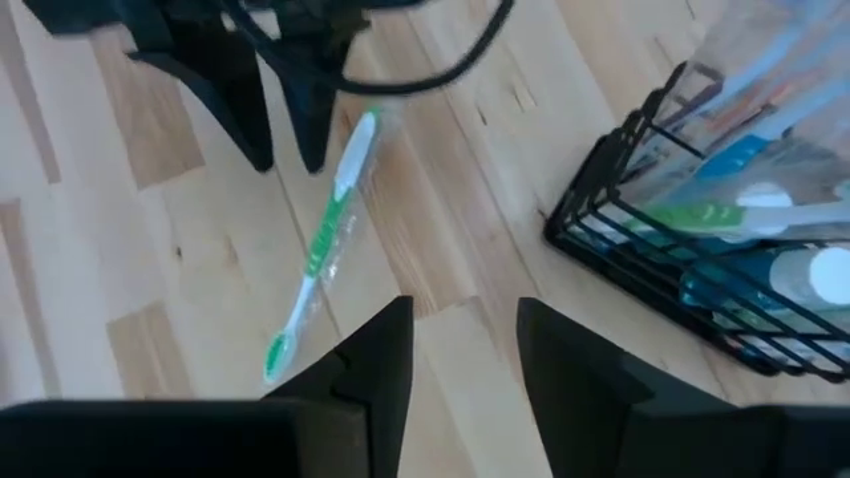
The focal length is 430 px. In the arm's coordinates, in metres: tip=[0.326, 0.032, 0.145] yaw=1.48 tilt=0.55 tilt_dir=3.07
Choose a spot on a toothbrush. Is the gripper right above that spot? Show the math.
Toothbrush: pixel (359, 148)
Spot straight below the gripper: (445, 320)
Gap right in the image ≈ -0.054 m
Gap up in the image ≈ 0.108 m
Image right, in the arm's axes = (cos(yaw), sin(yaw)) = (cos(1.48), sin(1.48)) = (0.091, 0.996)
Image up, in the arm's axes = (-sin(yaw), cos(yaw)) = (-0.996, 0.091)
Move = gap right × image right + gap up × image up = -0.054 × (0.091, 0.996) + 0.108 × (-0.996, 0.091) = (-0.112, -0.044) m
New position = tip + move = (0.326, 0.032) + (-0.112, -0.044) = (0.214, -0.012) m
Distance to move = √((-0.112)² + (-0.044)²) = 0.120 m
Lined up (within 0.02 m)? 0.120 ≥ 0.02, so no
